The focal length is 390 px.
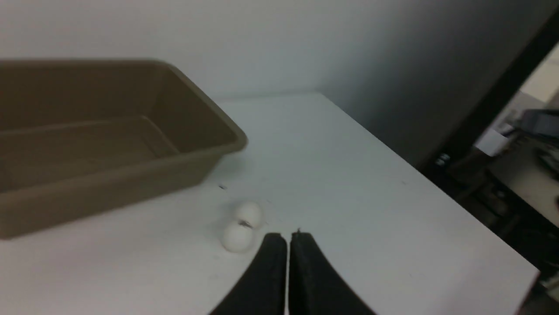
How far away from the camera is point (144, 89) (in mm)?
590

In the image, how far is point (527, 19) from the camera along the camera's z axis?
137.4 cm

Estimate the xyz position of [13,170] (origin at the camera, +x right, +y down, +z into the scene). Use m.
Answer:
(-0.317, 0.010, 0.469)

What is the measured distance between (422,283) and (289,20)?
496 mm

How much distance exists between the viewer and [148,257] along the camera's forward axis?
0.439m

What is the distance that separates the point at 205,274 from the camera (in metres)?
0.448

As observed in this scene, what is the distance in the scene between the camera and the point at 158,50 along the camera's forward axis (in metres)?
0.585

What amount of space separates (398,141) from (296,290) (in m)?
1.426

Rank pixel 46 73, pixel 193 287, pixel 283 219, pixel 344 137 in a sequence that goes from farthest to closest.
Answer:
1. pixel 344 137
2. pixel 283 219
3. pixel 46 73
4. pixel 193 287

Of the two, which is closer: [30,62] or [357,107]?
[30,62]

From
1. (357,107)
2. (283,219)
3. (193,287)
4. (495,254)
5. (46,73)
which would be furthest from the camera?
(357,107)

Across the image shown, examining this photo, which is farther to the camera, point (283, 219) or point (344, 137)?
point (344, 137)

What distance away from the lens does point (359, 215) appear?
0.650m

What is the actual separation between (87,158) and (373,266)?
41.9 cm

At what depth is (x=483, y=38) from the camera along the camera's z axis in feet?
4.192

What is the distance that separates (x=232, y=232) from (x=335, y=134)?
43.7 cm

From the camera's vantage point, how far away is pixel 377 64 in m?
1.016

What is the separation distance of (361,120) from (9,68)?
2.984 feet

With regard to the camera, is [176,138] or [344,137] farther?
[344,137]

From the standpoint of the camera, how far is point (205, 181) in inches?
22.66

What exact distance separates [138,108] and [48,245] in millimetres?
261

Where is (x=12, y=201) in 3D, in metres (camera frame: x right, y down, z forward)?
(-0.225, 0.033, 0.331)

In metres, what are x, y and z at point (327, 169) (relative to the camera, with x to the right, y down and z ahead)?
(0.086, 0.013, 0.729)
